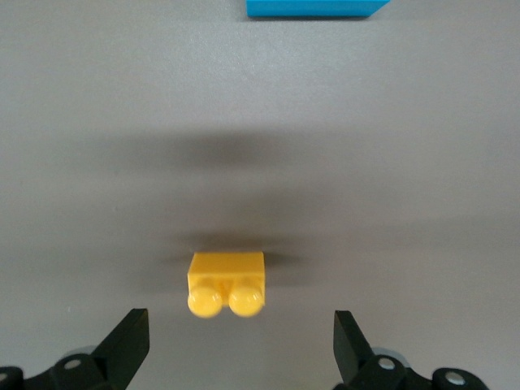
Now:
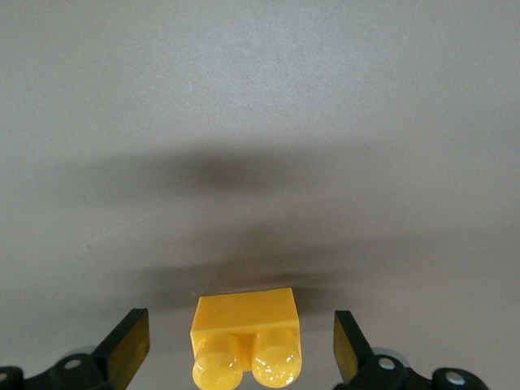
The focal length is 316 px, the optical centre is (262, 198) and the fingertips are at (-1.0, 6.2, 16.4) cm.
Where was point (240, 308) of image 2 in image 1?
[224, 262]
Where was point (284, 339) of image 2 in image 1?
[253, 284]
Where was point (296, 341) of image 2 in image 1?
[261, 286]
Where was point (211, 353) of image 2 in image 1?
[201, 289]
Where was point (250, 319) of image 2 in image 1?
[230, 269]
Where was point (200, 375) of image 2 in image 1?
[193, 303]
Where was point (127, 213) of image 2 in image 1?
[144, 184]
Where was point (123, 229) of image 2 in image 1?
[141, 197]
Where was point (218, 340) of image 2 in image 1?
[206, 281]
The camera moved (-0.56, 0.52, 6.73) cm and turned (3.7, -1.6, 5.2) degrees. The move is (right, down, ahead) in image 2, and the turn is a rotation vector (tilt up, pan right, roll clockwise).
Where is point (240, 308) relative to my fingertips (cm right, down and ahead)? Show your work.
Same point in image 1: (224, 262)
Lens distortion: small
Corrected for the turn = (224, 262) rotated by (-3.7, 1.6, -5.2) degrees = (239, 286)
Shift in y = 286 - 308 = -22 px
Pixels from centre = 286 - 198 = 88 px
Depth = (focal length * move down - pixels from centre * move ahead) / shift = (316 * 0.52 - 88 * 6.73) / (-22) = (164.32 - 592.24) / (-22) = -427.92 / (-22) = 19.5 cm
Right of the camera = (x - centre x) * depth / focal length = (240 - 262) * 19.5 / 316 = -1.4 cm
Down from the camera = (y - centre y) * depth / focal length = (308 - 198) * 19.5 / 316 = 6.8 cm
From the fingertips = (right, down, depth) - fingertips = (-1.4, 6.8, 19.5) - (-1.0, 6.2, 16.4) = (-0.4, 0.6, 3.1) cm
Between the fingers? no
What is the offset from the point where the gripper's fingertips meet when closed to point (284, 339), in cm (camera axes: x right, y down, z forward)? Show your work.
Same point in image 1: (253, 284)
Lens distortion: small
Corrected for the turn = (253, 284) rotated by (-3.7, 1.6, -5.2) degrees = (271, 306)
Shift in y = 306 - 339 = -33 px
Pixels from centre = 306 - 198 = 108 px
Depth = (focal length * move down - pixels from centre * move ahead) / shift = (316 * 0.52 - 108 * 6.73) / (-33) = (164.32 - 726.84) / (-33) = -562.52 / (-33) = 17.0 cm
Right of the camera = (x - centre x) * depth / focal length = (284 - 262) * 17.0 / 316 = 1.2 cm
Down from the camera = (y - centre y) * depth / focal length = (339 - 198) * 17.0 / 316 = 7.6 cm
From the fingertips = (right, down, depth) - fingertips = (1.2, 7.6, 17.0) - (-1.0, 6.2, 16.4) = (2.2, 1.4, 0.6) cm
Between the fingers? maybe
